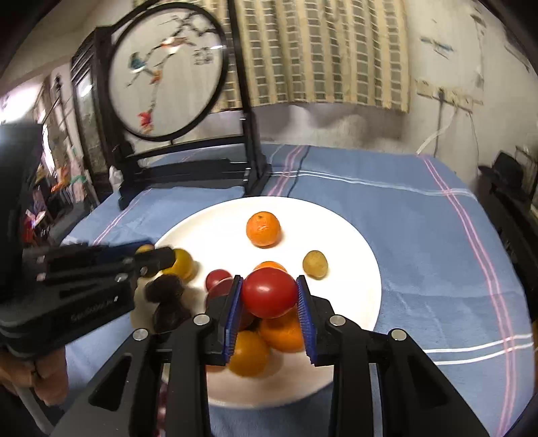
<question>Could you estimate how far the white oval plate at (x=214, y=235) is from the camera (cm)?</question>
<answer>It's 27.4 centimetres away.</answer>
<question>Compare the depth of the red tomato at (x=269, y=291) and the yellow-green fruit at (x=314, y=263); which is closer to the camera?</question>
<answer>It's the red tomato.</answer>
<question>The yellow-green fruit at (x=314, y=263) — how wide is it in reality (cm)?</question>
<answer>About 2.6 centimetres across.</answer>
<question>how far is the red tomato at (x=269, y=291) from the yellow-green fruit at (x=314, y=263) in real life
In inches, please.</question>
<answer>It comes to 4.2 inches.</answer>
